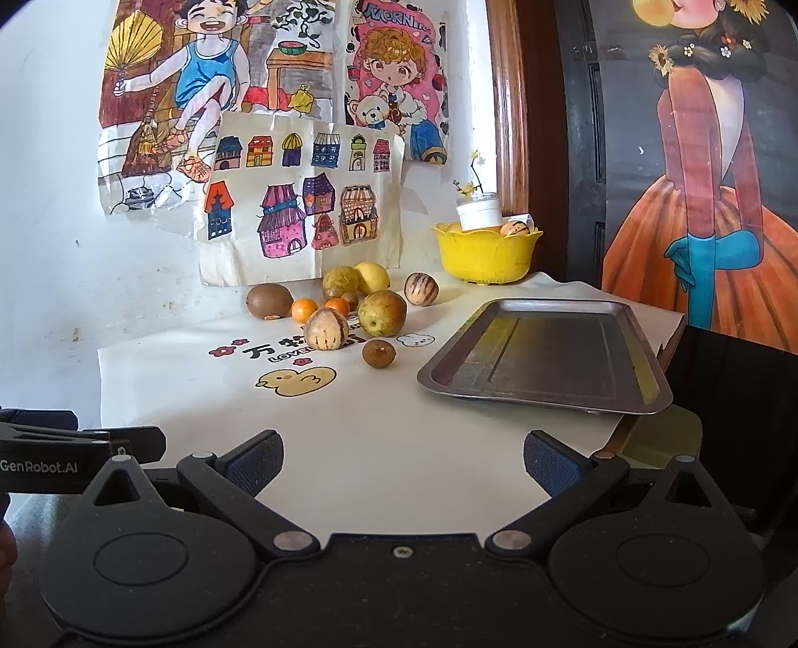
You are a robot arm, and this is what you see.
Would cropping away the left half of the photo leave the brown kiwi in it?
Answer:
no
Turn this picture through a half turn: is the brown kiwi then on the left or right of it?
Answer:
right
